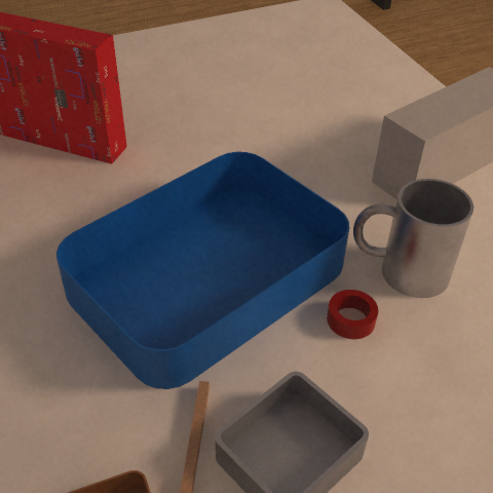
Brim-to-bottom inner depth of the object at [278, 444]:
3 centimeters
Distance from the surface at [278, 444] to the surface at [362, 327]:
14 centimeters
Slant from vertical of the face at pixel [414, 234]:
0°
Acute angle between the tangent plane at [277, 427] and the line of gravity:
90°
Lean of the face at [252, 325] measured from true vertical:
0°
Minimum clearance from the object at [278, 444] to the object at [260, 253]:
7 centimeters
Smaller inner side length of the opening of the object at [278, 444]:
8 centimeters
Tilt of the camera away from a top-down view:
46°
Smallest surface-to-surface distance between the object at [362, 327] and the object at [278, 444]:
8 centimeters
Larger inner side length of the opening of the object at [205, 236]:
26 centimeters
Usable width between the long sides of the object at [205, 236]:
18 centimeters
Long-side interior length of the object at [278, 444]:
9 centimeters
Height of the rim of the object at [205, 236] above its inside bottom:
6 centimeters
